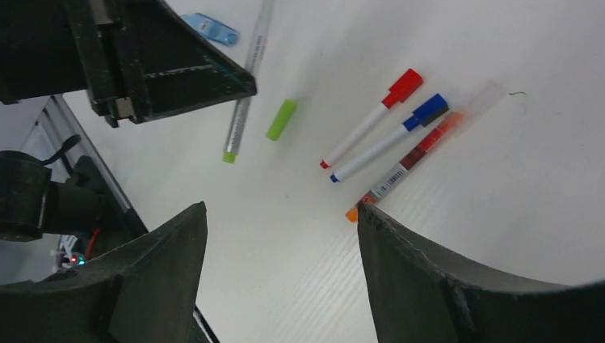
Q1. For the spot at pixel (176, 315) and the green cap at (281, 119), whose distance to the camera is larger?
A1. green cap at (281, 119)

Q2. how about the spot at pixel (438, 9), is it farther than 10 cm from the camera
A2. Yep.

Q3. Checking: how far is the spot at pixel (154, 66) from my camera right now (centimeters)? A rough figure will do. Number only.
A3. 19

